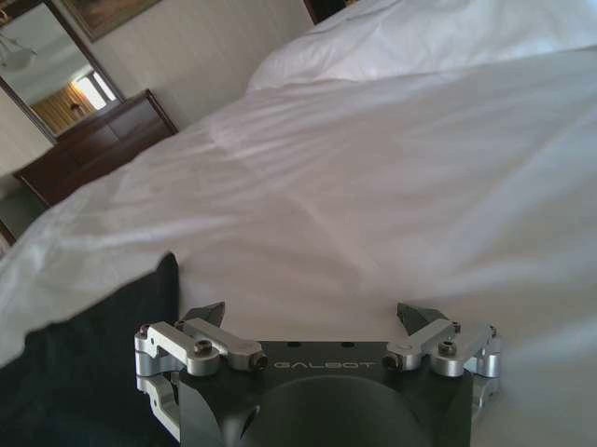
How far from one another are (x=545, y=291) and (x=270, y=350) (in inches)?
4.60

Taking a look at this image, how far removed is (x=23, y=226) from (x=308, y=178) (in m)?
3.035

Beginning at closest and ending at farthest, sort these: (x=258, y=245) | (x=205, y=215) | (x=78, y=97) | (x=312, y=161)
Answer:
(x=258, y=245)
(x=312, y=161)
(x=205, y=215)
(x=78, y=97)

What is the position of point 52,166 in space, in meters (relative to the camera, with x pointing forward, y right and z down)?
(2.695, -1.798, -0.449)

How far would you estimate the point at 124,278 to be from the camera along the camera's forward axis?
42.5cm

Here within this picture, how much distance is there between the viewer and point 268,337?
0.226m

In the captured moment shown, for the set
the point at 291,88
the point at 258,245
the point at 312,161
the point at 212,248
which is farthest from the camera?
the point at 291,88

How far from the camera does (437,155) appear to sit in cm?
27.4

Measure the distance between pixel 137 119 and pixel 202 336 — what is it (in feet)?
9.839

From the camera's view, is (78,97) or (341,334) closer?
(341,334)

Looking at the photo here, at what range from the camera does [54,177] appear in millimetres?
2721

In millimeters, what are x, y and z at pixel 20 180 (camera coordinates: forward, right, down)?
(2663, -2011, -341)

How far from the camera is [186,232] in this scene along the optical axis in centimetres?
44.4

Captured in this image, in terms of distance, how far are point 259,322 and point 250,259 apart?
80 mm

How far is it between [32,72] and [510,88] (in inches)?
139.19

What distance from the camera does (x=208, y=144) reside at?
2.702 feet

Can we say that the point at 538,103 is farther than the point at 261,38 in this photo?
No

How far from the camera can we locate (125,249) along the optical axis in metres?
0.502

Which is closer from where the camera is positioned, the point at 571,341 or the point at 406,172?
the point at 571,341

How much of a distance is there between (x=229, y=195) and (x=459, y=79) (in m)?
0.300

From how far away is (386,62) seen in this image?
0.558 m

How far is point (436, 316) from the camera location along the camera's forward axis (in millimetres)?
157

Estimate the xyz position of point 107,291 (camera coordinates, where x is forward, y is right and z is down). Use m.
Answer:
(0.417, -0.214, 0.076)
